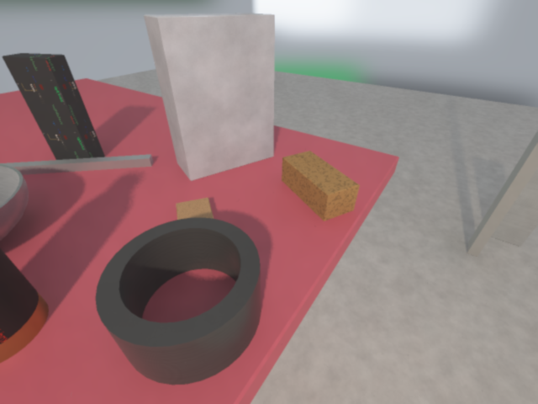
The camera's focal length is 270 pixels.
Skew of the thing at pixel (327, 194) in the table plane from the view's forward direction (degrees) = 27
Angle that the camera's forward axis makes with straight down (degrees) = 53
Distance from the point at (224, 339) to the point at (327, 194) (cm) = 16
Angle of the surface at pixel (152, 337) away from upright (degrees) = 90
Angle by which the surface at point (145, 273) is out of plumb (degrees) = 0
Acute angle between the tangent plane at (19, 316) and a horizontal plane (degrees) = 90
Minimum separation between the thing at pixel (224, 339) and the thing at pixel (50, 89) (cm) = 25
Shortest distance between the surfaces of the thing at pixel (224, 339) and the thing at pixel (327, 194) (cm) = 10
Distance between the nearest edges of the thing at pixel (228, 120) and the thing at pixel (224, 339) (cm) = 14
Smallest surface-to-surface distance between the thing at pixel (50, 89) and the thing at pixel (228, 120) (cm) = 12
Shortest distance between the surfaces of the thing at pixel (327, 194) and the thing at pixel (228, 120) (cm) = 6
